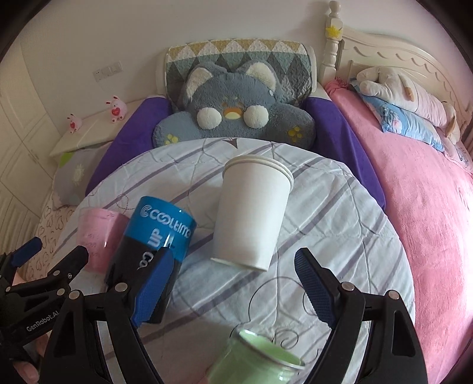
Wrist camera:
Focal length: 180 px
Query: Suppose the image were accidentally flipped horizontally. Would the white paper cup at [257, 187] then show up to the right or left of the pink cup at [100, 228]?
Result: left
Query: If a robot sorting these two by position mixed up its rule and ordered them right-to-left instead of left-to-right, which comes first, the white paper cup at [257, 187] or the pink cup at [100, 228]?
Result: the white paper cup
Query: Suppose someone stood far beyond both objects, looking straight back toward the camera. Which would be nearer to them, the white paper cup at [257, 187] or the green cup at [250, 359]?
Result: the white paper cup
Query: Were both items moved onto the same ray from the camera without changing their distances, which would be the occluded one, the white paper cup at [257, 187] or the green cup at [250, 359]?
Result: the white paper cup
